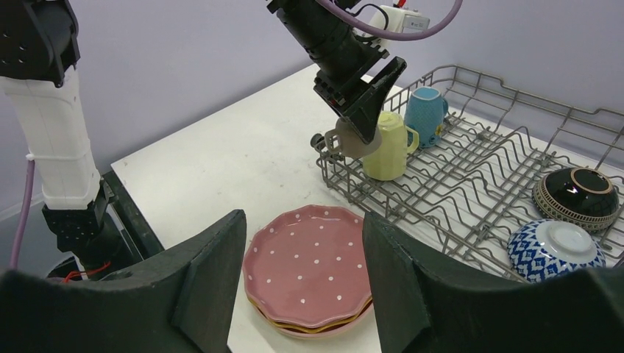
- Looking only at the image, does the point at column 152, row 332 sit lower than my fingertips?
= yep
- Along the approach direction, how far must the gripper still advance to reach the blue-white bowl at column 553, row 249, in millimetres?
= 110
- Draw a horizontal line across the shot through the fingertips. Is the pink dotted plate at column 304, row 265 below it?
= yep
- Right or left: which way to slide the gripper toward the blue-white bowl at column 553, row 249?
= right
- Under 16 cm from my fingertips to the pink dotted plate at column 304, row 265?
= nope
